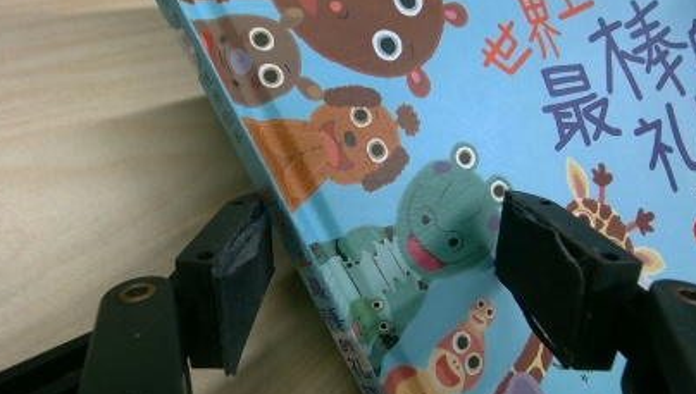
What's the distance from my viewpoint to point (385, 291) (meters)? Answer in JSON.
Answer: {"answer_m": 0.093}
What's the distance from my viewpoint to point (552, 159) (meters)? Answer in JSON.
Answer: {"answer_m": 0.125}
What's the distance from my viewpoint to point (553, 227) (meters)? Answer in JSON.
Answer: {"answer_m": 0.078}
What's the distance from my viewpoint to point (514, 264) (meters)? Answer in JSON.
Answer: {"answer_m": 0.092}
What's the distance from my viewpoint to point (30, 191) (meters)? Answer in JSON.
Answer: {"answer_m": 0.109}
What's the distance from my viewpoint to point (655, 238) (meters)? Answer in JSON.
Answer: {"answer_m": 0.148}
